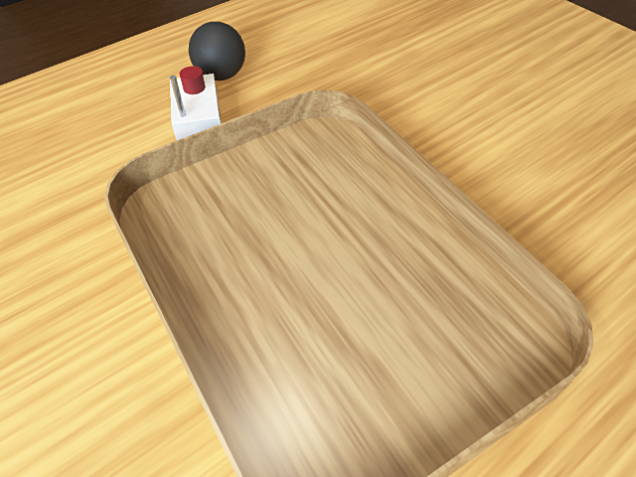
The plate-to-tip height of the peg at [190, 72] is 1.7 cm.
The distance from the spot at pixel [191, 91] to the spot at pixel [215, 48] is 5.4 cm.
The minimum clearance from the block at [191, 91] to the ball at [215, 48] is 0.9 cm.
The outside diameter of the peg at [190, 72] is 2.1 cm.
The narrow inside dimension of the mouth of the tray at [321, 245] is 23.1 cm.
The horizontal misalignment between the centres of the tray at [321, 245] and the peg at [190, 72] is 22.7 cm.
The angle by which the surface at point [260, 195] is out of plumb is 90 deg.
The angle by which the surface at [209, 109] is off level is 0 deg.
